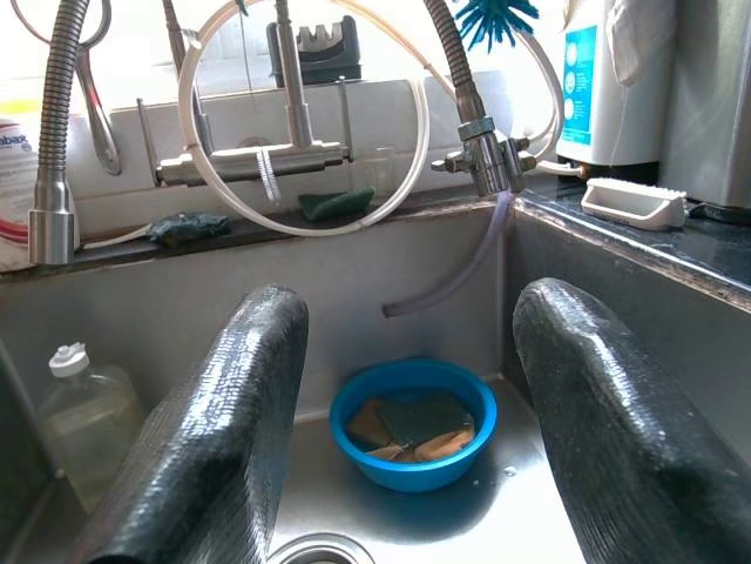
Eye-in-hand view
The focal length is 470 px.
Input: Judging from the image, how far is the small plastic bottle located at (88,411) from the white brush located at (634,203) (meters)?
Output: about 0.489 m
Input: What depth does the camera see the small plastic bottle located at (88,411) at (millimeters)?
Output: about 407 mm
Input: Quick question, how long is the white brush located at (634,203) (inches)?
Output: about 3.1 in
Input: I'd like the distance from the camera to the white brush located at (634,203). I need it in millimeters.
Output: about 361 mm
